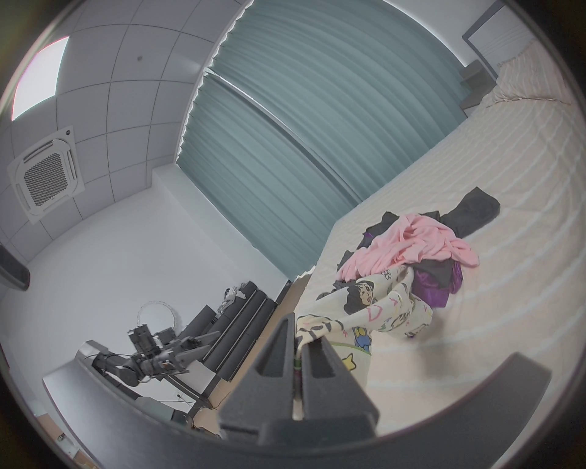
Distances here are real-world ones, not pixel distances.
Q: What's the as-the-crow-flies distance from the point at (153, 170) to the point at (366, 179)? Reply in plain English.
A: Measured in 3D, the distance from the point at (153, 170) to the point at (366, 179) is 307 centimeters.
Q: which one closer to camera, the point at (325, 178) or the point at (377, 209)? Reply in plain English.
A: The nearer to the camera, of the point at (325, 178) and the point at (377, 209), is the point at (377, 209).
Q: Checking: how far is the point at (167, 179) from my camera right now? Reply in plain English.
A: The photo places the point at (167, 179) at a depth of 203 centimeters.
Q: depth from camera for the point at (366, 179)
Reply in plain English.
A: The photo places the point at (366, 179) at a depth of 138 centimeters.
